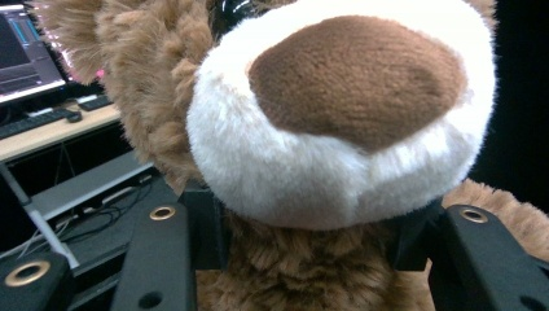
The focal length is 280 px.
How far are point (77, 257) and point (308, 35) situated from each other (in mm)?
1913

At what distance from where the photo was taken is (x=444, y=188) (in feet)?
0.203

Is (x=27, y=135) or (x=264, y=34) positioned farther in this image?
(x=27, y=135)

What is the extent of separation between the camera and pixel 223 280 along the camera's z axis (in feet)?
0.288

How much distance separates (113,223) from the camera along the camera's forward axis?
5.729 ft

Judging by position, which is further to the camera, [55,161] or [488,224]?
[55,161]

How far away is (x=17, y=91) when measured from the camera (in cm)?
130.1

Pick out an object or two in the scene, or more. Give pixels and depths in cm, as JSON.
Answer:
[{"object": "monitor", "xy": [26, 53], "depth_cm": 131.6}]

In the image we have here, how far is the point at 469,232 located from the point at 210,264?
6.8 cm

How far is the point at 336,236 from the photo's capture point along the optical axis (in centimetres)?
7.7

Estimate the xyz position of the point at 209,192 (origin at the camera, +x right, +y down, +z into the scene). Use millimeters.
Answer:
(-18, 10, 77)

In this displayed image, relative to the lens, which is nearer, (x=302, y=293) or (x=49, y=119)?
(x=302, y=293)

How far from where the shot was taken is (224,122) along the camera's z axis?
2.29 inches

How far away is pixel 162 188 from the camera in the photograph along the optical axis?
79.90 inches

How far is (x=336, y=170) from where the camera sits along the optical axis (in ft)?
0.180

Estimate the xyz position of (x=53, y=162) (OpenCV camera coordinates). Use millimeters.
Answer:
(-1202, 35, 1517)

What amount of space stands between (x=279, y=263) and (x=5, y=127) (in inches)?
61.71

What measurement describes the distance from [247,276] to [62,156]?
1.851m
